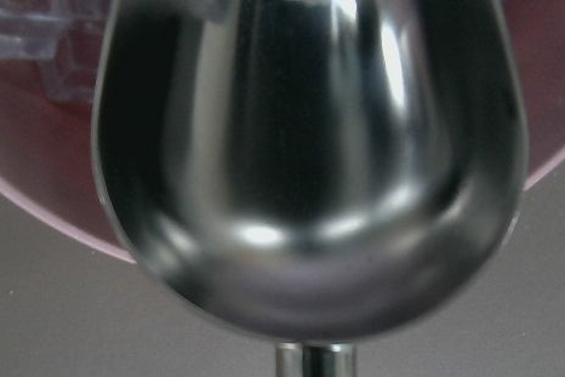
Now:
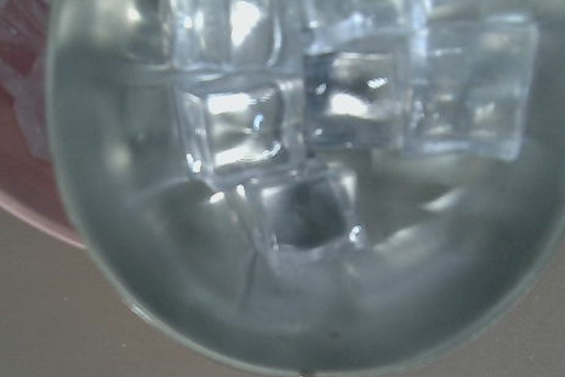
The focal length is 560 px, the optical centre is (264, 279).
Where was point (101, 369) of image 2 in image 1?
[75, 274]
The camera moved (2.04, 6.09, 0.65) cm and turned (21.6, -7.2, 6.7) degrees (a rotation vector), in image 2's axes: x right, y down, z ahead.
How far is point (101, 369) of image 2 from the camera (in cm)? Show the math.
In image 1: (75, 274)
Lens distortion: small
With the camera's turn undone = (75, 274) rotated by (-21.6, 7.2, -6.7) degrees = (153, 511)
Parallax in y = 511 - 369 = 142 px
Pixels from centre = 511 - 279 = 232 px
Depth = (focal length * move down - pixels from centre * move ahead) / parallax = (560 * 6.09 - 232 * 0.65) / 142 = (3410.4 - 150.8) / 142 = 3259.6 / 142 = 23.0 cm
